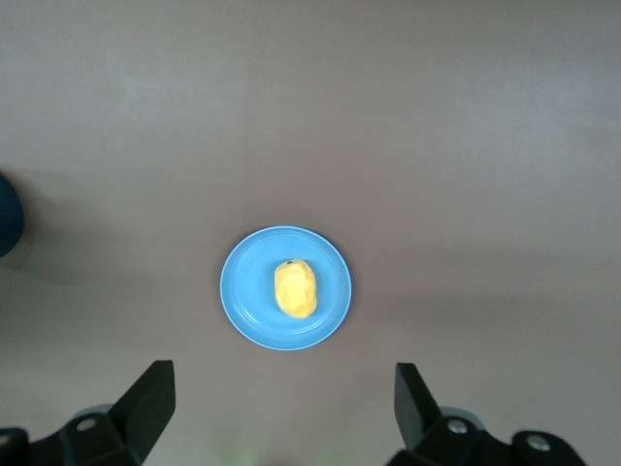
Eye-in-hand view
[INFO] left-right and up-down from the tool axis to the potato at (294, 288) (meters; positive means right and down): (-0.012, 0.062)
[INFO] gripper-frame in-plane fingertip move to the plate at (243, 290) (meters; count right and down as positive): (-0.094, 0.077)
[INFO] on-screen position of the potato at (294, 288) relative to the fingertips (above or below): above
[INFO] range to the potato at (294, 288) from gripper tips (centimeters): 37.9
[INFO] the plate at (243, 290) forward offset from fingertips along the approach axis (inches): 16.5
